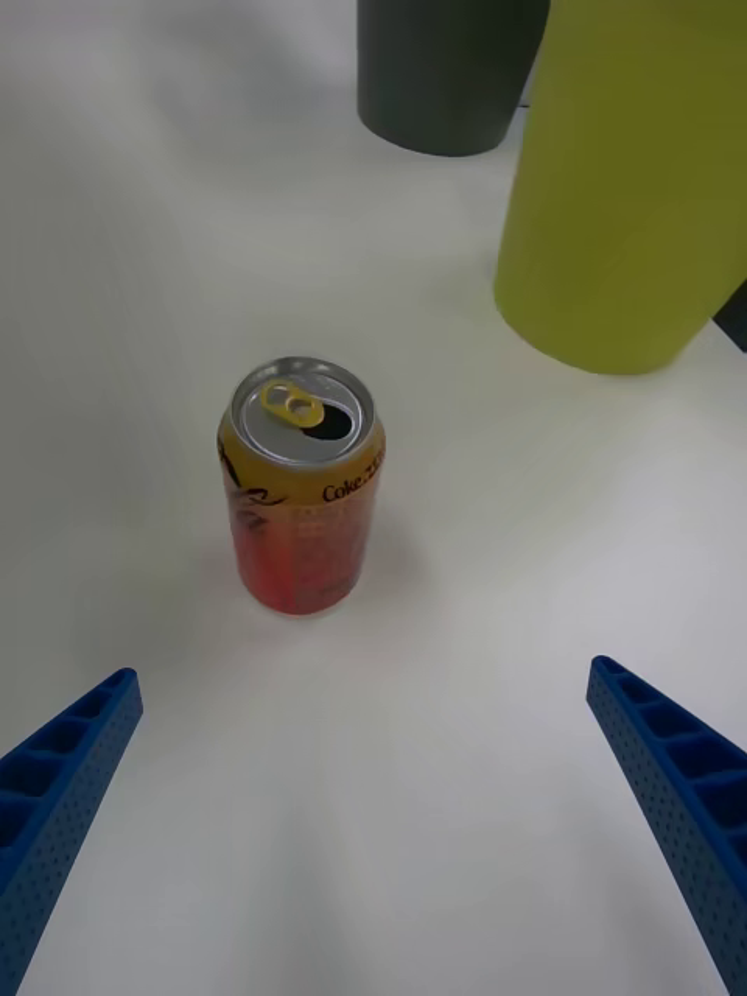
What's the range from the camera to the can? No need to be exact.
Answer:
9 inches.
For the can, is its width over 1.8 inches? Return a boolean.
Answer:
True
